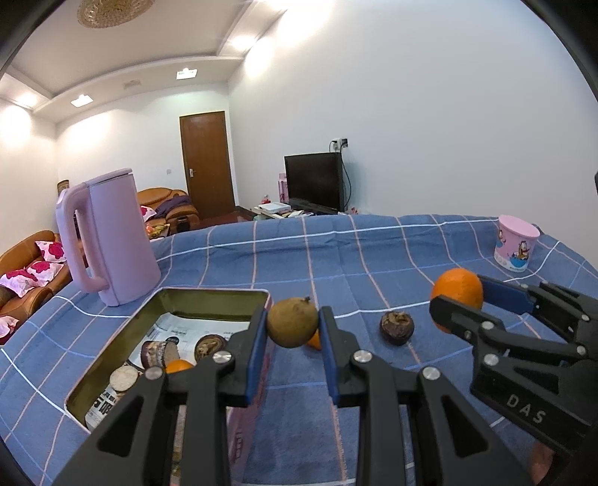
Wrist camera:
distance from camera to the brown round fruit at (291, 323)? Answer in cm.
10.4
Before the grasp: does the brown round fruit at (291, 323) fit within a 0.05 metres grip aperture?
yes
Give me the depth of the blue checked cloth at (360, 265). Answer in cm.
35.8
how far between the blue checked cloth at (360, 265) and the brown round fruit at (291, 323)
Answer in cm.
27.7
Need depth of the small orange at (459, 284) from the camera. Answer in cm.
11.7
